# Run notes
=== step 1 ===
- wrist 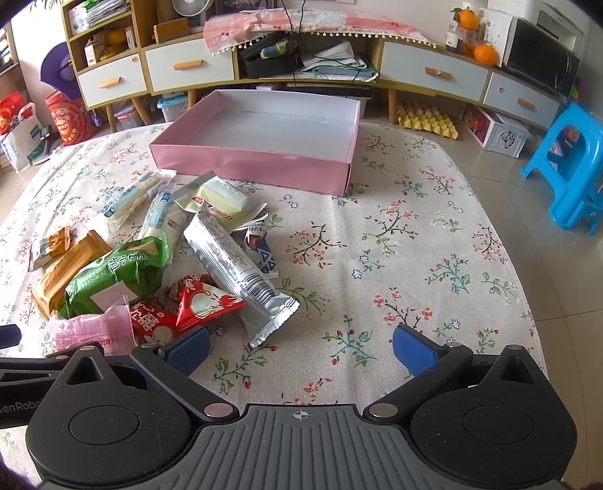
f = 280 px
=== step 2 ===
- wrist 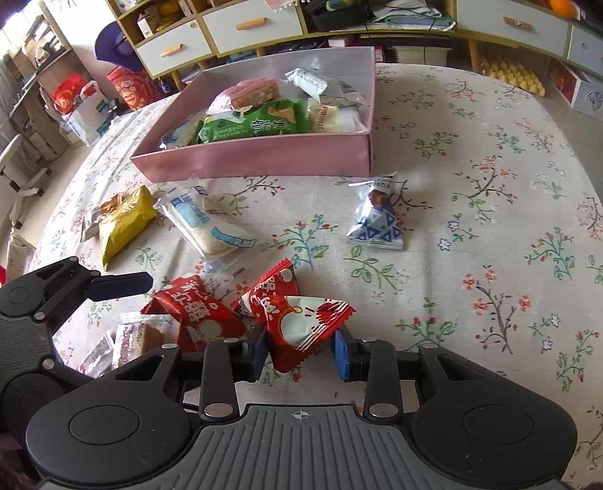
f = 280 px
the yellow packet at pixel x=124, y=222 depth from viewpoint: 237 mm
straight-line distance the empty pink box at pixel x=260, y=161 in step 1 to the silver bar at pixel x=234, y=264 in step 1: 138 mm
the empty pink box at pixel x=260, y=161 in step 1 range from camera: 292 mm
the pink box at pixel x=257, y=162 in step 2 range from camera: 233 mm
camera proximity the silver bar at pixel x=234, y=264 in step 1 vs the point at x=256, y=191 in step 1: the silver bar at pixel x=234, y=264 in step 1
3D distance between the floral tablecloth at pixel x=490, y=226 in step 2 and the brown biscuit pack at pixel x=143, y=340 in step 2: 262 mm
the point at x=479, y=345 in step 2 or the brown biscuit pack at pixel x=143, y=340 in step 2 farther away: the brown biscuit pack at pixel x=143, y=340 in step 2
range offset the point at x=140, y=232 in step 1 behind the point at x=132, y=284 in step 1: 66 mm
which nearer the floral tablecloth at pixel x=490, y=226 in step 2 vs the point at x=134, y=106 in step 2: the floral tablecloth at pixel x=490, y=226 in step 2
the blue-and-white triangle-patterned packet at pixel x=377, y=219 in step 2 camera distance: 183 mm
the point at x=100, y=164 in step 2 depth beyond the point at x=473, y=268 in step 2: 212 mm
